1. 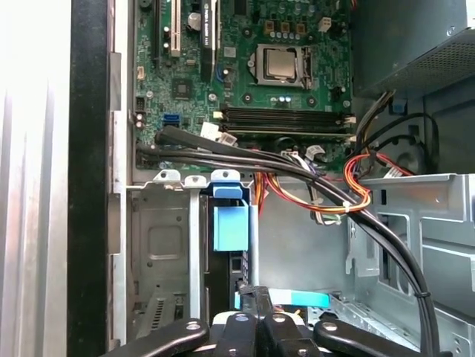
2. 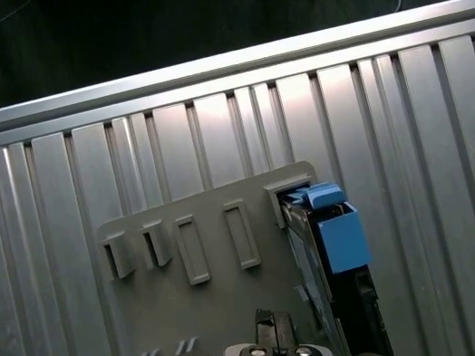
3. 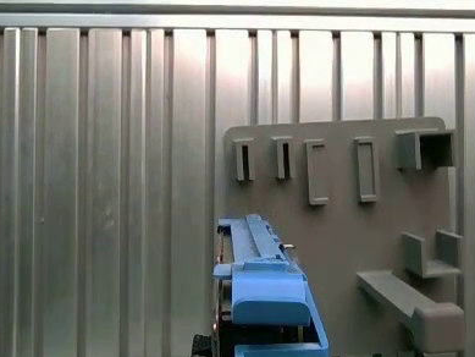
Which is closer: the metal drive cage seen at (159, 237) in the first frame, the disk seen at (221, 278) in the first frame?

disk

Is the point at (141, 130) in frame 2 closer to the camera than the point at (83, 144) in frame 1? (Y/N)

N.

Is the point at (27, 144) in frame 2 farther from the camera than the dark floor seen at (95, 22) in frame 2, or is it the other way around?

dark floor seen at (95, 22) in frame 2

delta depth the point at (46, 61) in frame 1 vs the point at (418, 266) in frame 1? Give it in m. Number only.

0.084

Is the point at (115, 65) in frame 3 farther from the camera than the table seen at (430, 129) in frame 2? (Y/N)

Y.

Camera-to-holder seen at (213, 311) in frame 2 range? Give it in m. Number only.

0.325

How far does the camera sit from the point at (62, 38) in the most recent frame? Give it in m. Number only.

0.442

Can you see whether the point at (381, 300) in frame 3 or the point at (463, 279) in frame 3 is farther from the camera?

point at (463, 279) in frame 3

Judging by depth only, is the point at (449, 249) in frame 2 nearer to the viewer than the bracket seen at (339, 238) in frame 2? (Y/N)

N.

